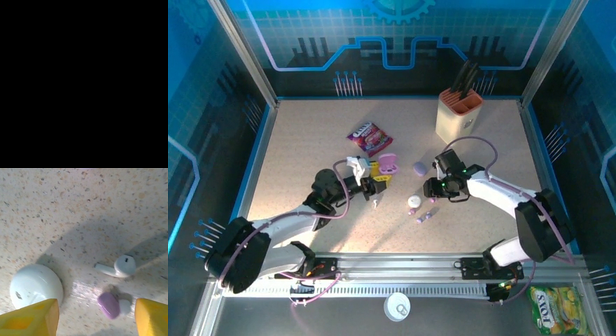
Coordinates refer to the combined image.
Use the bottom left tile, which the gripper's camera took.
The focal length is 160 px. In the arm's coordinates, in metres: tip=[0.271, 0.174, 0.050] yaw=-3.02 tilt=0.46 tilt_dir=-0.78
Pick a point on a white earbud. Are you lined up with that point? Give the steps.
White earbud: pixel (118, 267)
Where the gripper would land: (111, 283)
Gap right in the picture ≈ 0.008 m
Gap up in the picture ≈ 0.017 m
Picture right, in the arm's axes = (cos(yaw), sin(yaw)) = (cos(-3.02), sin(-3.02)) = (-0.993, -0.121)
Picture up, in the arm's axes = (-sin(yaw), cos(yaw)) = (0.121, -0.993)
Move = gap right × picture right + gap up × picture up = 0.008 × (-0.993, -0.121) + 0.017 × (0.121, -0.993) = (-0.006, -0.018) m
Target = tip + move = (0.271, 0.174) + (-0.006, -0.018) = (0.265, 0.156) m
Length of the move = √((-0.006)² + (-0.018)²) = 0.019 m
Lined up (within 0.02 m)? 0.019 < 0.02, so yes
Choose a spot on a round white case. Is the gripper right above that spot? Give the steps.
Round white case: pixel (36, 286)
Where the gripper would land: (111, 283)
Gap right in the picture ≈ -0.057 m
Gap up in the picture ≈ -0.001 m
Picture right, in the arm's axes = (cos(yaw), sin(yaw)) = (cos(-3.02), sin(-3.02)) = (-0.993, -0.121)
Picture up, in the arm's axes = (-sin(yaw), cos(yaw)) = (0.121, -0.993)
Move = gap right × picture right + gap up × picture up = -0.057 × (-0.993, -0.121) + (-0.001) × (0.121, -0.993) = (0.056, 0.008) m
Target = tip + move = (0.271, 0.174) + (0.056, 0.008) = (0.327, 0.182) m
Length of the move = √(0.056² + 0.008²) = 0.057 m
Lined up (within 0.02 m)? 0.057 ≥ 0.02, so no
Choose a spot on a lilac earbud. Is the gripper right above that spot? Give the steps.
Lilac earbud: pixel (109, 305)
Where the gripper would land: (111, 283)
Gap right in the picture ≈ 0.001 m
Gap up in the picture ≈ -0.014 m
Picture right, in the arm's axes = (cos(yaw), sin(yaw)) = (cos(-3.02), sin(-3.02)) = (-0.993, -0.121)
Picture up, in the arm's axes = (-sin(yaw), cos(yaw)) = (0.121, -0.993)
Move = gap right × picture right + gap up × picture up = 0.001 × (-0.993, -0.121) + (-0.014) × (0.121, -0.993) = (-0.003, 0.014) m
Target = tip + move = (0.271, 0.174) + (-0.003, 0.014) = (0.268, 0.188) m
Length of the move = √((-0.003)² + 0.014²) = 0.014 m
Lined up (within 0.02 m)? 0.014 < 0.02, so yes
